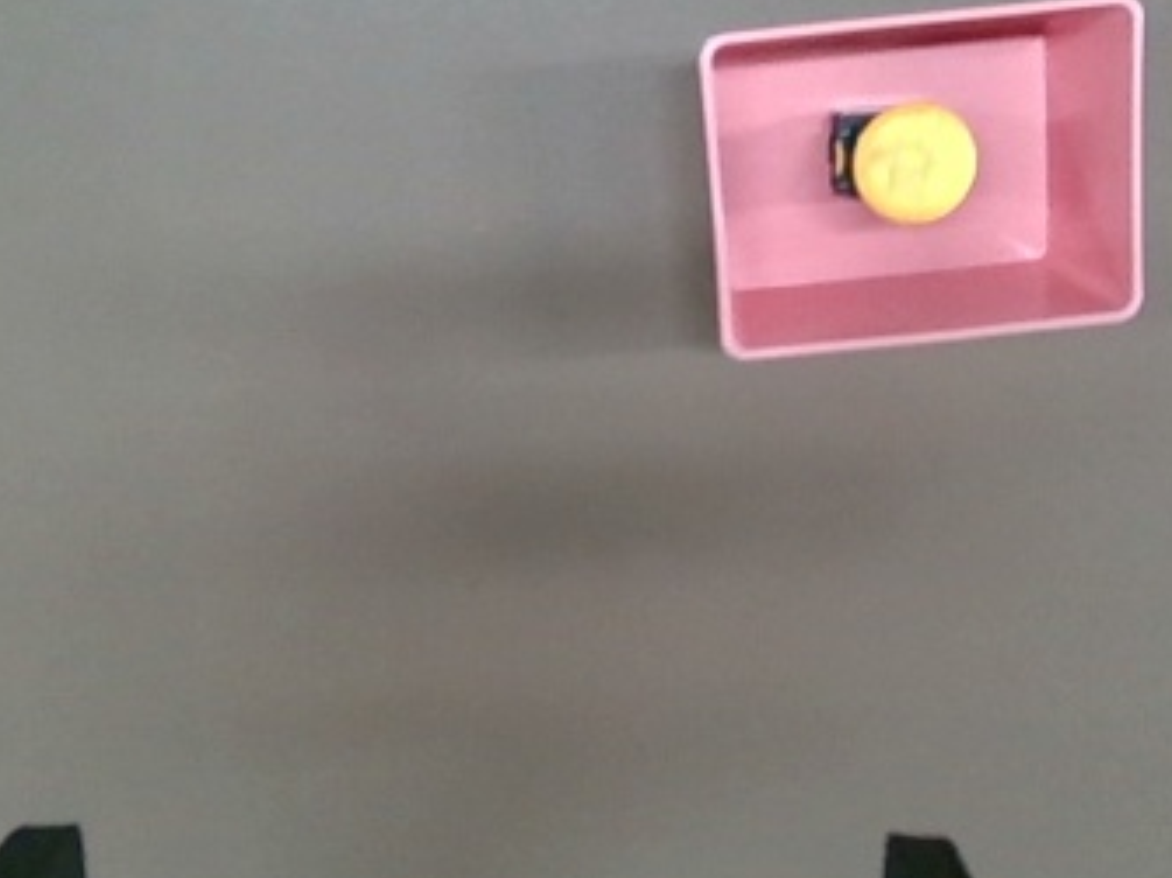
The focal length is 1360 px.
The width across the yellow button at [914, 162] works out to 3.9 centimeters.
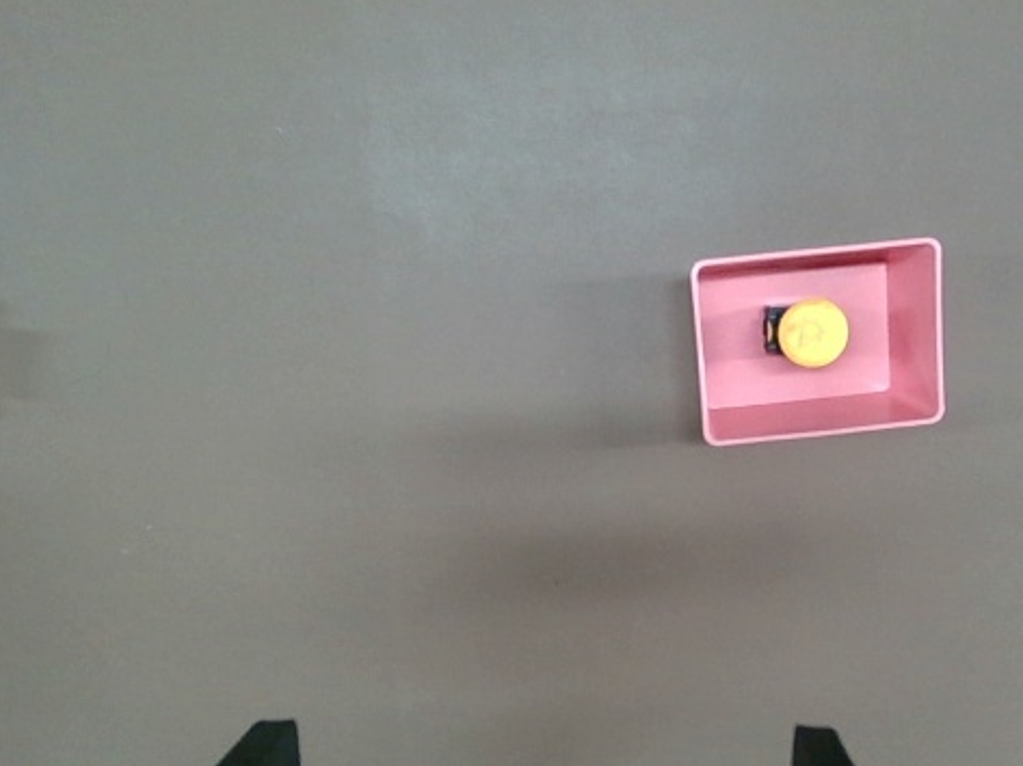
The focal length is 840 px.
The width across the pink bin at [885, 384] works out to 15.0 centimeters.
